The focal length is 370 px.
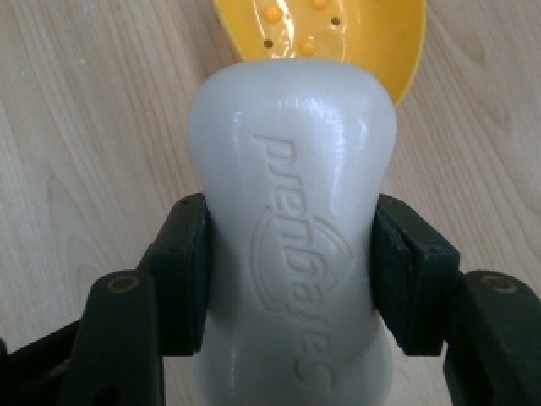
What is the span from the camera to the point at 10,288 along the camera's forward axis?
171 millimetres

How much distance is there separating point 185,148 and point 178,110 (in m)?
0.02

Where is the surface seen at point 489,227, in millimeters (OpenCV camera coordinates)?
(110, 12, 188)

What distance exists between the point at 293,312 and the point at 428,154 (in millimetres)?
138

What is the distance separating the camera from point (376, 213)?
0.296ft

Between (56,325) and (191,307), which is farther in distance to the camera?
(56,325)

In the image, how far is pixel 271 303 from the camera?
0.269 feet

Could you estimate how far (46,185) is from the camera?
0.17 metres

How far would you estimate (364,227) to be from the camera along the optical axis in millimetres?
87

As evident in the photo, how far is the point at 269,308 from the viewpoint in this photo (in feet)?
0.27

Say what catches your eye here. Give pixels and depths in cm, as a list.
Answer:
- white bottle [291, 229]: 8.2 cm

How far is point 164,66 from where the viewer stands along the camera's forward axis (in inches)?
7.06

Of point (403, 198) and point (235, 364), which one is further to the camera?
point (403, 198)

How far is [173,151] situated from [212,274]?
104 mm

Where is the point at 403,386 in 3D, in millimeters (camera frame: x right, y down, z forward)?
(65, 90, 182)

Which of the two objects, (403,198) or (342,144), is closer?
(342,144)

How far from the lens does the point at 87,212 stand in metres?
0.17
